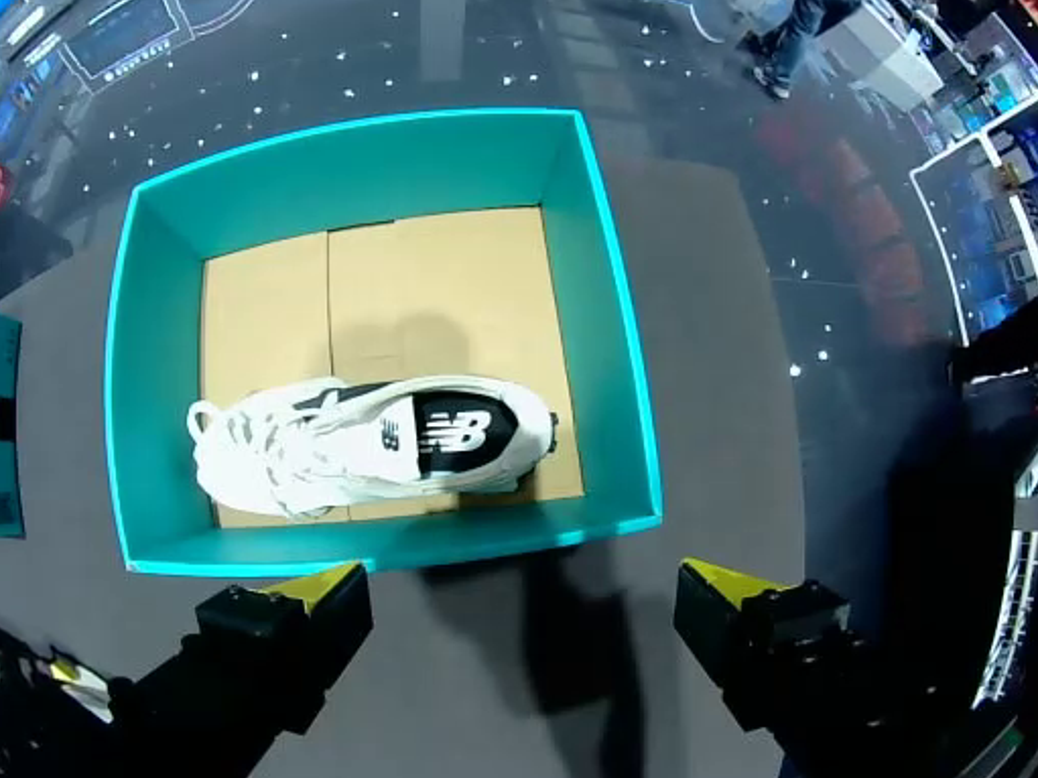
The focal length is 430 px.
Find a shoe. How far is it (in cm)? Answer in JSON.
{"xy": [313, 445], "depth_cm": 26.5}
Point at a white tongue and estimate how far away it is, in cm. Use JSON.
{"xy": [380, 445], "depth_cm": 26.2}
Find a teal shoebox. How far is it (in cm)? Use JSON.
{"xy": [384, 169], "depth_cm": 29.6}
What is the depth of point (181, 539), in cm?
26.6
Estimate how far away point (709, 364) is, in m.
0.425
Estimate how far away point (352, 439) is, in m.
0.264
